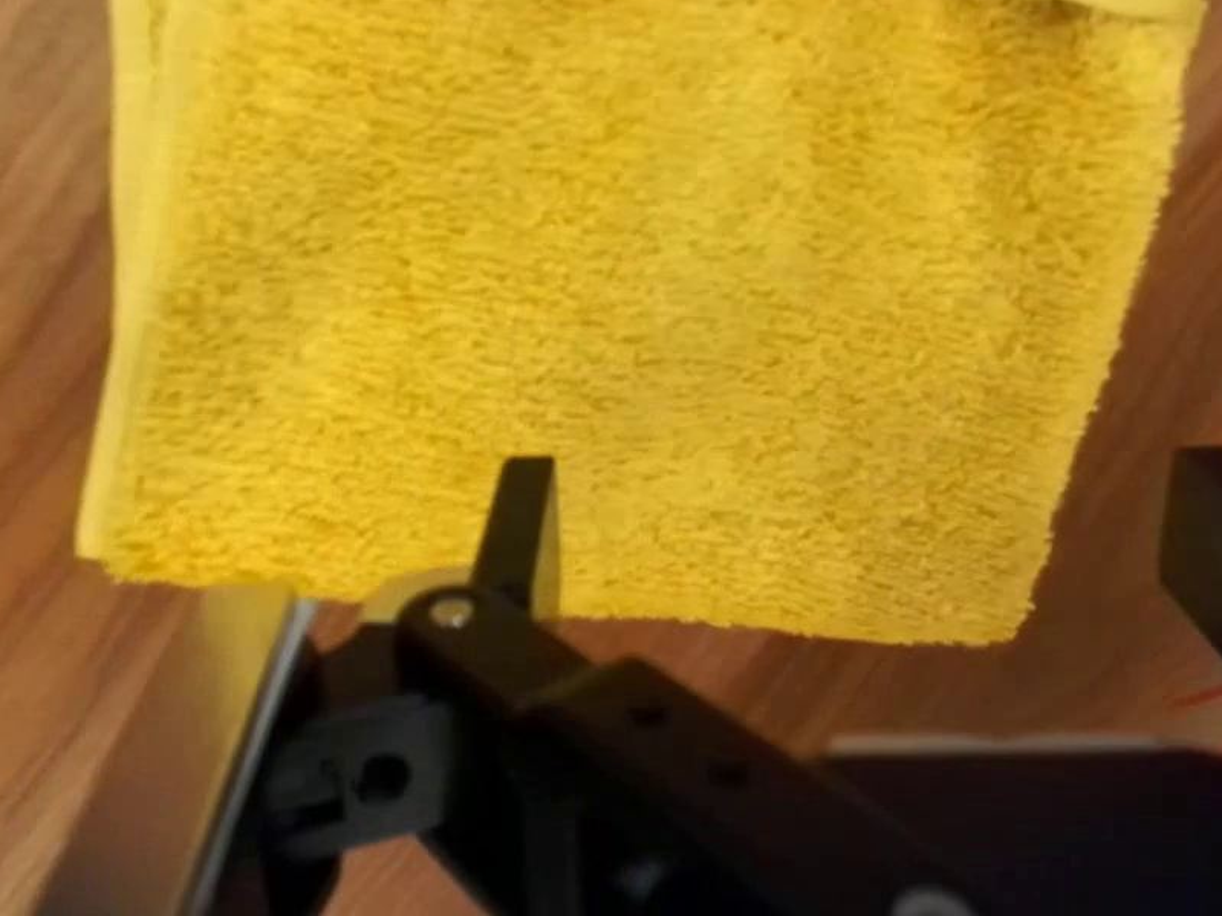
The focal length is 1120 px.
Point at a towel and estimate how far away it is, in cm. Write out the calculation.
Position in the image: (641, 211)
Opposite edges: (112, 185), (1151, 234)
Apparent span = √((1151 − 112)² + (234 − 185)²) = 1040 px
Physical span ≈ 19.4 cm
Depth = focal length × physical span ÷ apparent span = 1120 × 19.4 ÷ 1040 = 20.9 cm
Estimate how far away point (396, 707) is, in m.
0.110
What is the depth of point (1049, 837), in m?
0.087
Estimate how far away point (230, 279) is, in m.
0.201
